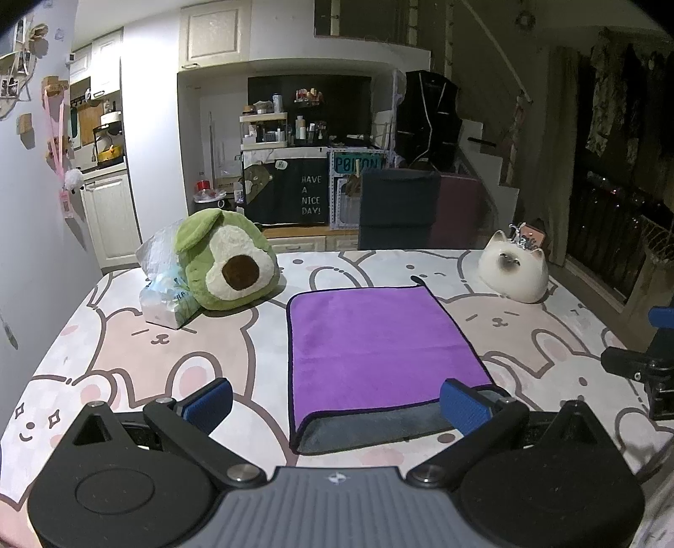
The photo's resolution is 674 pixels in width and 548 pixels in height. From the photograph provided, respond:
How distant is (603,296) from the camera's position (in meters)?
2.064

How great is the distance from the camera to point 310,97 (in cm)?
179.5

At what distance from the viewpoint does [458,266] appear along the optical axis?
0.739m

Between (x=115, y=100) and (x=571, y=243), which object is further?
(x=571, y=243)

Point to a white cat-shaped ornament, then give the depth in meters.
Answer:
(514, 270), 0.593 meters

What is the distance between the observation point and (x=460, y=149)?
1.990 m

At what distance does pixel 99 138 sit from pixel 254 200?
1.528m

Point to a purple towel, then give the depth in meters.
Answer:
(379, 346), 0.487 meters

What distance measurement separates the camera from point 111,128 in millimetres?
1669

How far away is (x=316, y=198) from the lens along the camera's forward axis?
86.27 inches

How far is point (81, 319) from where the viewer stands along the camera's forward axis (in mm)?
517

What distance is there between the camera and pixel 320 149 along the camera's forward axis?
198.6cm

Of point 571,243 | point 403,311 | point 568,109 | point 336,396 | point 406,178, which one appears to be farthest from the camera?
point 571,243

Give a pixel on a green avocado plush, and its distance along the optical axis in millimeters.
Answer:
[228,261], 528 millimeters

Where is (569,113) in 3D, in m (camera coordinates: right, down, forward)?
(2.209, -1.834, 1.914)

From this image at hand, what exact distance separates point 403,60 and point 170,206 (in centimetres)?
191.4

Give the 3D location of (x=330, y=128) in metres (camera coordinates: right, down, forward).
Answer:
(-0.039, -1.403, 2.181)

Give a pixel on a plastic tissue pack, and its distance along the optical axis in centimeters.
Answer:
(169,295), 48.5 centimeters

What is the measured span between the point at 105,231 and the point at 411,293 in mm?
2478

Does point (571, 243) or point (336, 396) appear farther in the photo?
point (571, 243)

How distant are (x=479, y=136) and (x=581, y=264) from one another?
1650 mm
